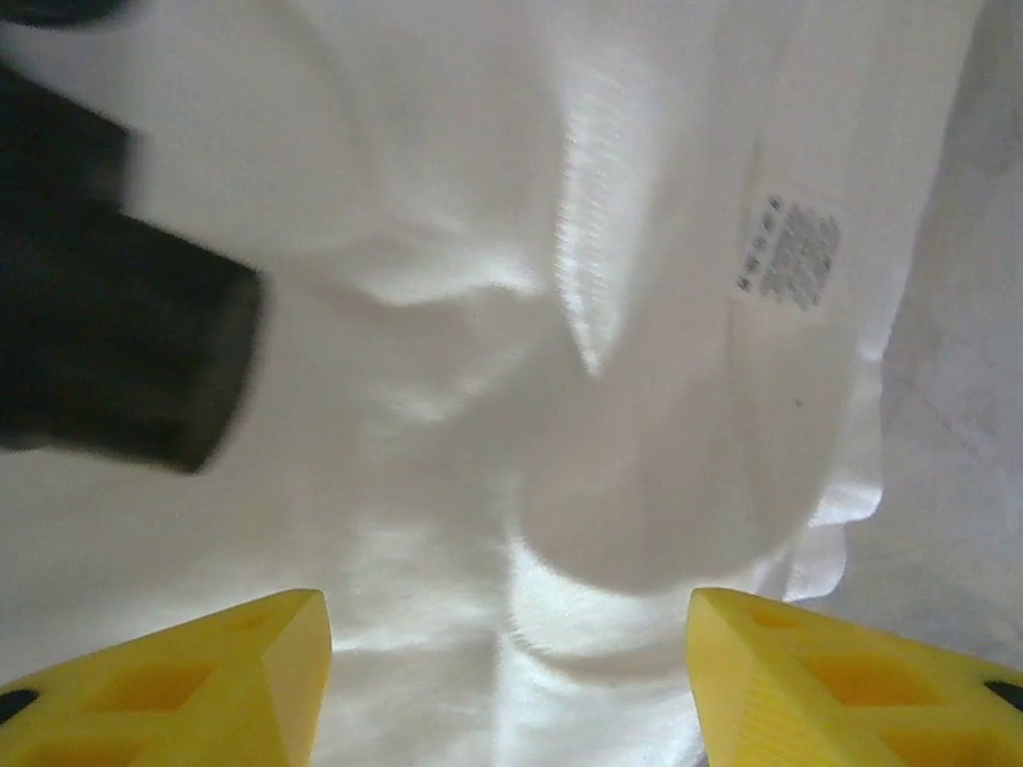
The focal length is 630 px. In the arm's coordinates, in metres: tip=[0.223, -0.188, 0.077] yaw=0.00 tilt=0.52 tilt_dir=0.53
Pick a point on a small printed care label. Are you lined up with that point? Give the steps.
Small printed care label: pixel (788, 251)
Where the gripper would land: (394, 497)
Offset right in the picture ≈ 0.111 m
Offset up in the picture ≈ 0.054 m
Picture right, in the arm's axes = (cos(yaw), sin(yaw)) = (cos(0.00), sin(0.00)) = (1.000, 0.000)
Picture up, in the arm's axes = (-sin(yaw), cos(yaw)) = (0.000, 1.000)
Move = offset right · picture right + offset up · picture up = 0.111 · (1.000, 0.000) + 0.054 · (0.000, 1.000) = (0.111, 0.054) m
Goal = tip + move = (0.223, -0.188) + (0.111, 0.054) = (0.334, -0.134) m
Distance to move = √(0.111² + 0.054²) = 0.123 m
Lined up (within 0.02 m)? 0.123 ≥ 0.02, so no
